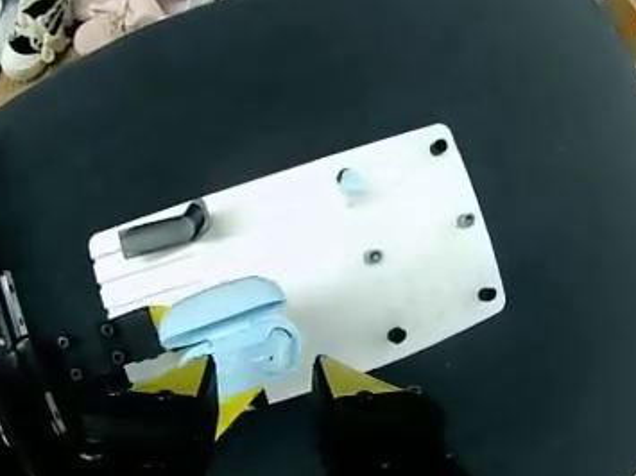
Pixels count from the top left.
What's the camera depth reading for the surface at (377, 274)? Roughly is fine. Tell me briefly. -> The depth of the surface at (377, 274) is 27 cm.
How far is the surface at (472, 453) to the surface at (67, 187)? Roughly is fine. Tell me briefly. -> Between the surface at (472, 453) and the surface at (67, 187), the distance is 42 cm.
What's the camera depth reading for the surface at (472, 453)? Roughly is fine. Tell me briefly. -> The surface at (472, 453) has a depth from the camera of 28 cm.
